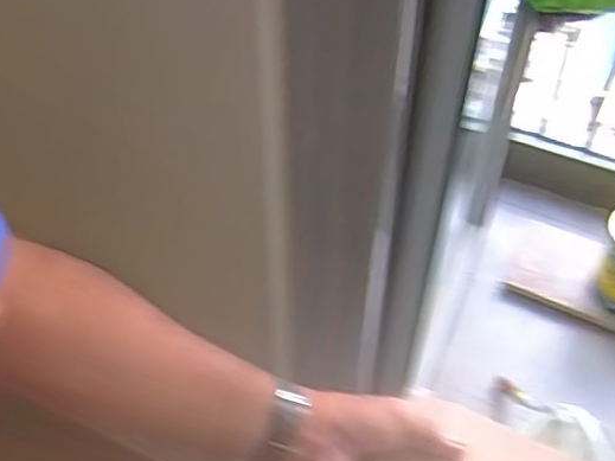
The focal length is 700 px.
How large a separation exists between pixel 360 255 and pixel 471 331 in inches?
32.61

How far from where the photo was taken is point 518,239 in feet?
5.33

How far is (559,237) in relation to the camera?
1.65 metres

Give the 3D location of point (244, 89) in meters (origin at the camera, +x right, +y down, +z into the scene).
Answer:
(-0.050, -0.111, 0.550)

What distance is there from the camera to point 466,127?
1.79 metres

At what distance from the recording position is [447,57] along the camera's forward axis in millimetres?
785

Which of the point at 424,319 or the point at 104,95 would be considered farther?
the point at 424,319

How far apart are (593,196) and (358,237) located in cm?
115.9

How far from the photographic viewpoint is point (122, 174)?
651 millimetres

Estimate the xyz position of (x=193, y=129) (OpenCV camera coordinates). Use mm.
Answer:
(-98, -86, 599)

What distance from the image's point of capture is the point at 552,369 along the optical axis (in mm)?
1514

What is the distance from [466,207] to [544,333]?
12.99 inches

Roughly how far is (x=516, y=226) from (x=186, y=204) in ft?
3.82

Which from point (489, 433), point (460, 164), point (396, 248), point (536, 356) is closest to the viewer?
point (489, 433)

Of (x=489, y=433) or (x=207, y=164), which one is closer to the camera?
(x=489, y=433)

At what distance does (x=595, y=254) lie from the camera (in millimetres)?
1609

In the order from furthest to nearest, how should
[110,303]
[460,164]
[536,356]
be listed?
[460,164]
[536,356]
[110,303]

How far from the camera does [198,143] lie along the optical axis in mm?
610

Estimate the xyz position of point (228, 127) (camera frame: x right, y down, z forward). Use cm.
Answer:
(-6.7, -8.7, 58.8)

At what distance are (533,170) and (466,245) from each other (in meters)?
0.34

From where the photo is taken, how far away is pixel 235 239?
685 millimetres

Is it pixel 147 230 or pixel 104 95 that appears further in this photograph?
pixel 147 230

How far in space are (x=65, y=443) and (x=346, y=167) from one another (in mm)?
759
